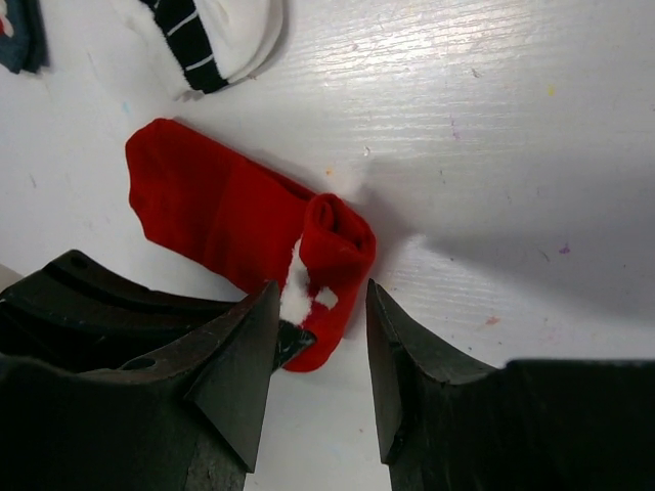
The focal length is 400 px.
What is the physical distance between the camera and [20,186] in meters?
0.364

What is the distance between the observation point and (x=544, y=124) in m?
0.127

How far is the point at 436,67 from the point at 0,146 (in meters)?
0.398

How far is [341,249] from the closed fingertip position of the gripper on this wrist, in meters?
0.019

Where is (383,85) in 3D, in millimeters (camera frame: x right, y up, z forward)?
(18, 59, 151)

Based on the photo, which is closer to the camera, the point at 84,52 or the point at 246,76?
the point at 246,76

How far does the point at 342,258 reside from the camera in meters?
0.158

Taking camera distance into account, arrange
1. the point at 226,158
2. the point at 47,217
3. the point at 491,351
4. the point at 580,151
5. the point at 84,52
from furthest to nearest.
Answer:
the point at 47,217 → the point at 84,52 → the point at 226,158 → the point at 491,351 → the point at 580,151

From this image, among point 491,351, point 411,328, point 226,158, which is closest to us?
point 411,328

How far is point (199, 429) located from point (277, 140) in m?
0.143

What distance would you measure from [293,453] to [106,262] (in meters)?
0.213

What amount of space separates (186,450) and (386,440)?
0.048 m

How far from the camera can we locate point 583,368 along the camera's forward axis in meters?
0.034

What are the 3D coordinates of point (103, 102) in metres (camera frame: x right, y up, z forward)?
(-0.144, 0.087, 0.248)

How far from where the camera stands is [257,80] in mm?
180

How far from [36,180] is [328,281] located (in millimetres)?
316

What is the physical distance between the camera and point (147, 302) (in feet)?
0.606

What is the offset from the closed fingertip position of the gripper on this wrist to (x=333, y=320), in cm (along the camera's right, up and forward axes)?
(0.4, -1.6, 3.0)

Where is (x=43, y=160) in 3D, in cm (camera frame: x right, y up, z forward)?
(-23.5, 6.7, 32.0)

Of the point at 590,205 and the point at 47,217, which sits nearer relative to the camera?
the point at 590,205

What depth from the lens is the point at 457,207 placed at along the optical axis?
153 mm

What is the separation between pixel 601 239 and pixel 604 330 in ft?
0.115

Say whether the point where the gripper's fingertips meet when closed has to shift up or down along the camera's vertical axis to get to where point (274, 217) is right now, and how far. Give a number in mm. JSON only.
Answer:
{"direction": "up", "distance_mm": 31}

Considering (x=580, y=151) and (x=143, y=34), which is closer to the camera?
(x=580, y=151)

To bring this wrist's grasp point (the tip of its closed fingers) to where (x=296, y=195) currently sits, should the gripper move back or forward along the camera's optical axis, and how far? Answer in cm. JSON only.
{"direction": "forward", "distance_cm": 3.8}

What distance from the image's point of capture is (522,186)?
5.44 inches

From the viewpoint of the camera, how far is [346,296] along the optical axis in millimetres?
171
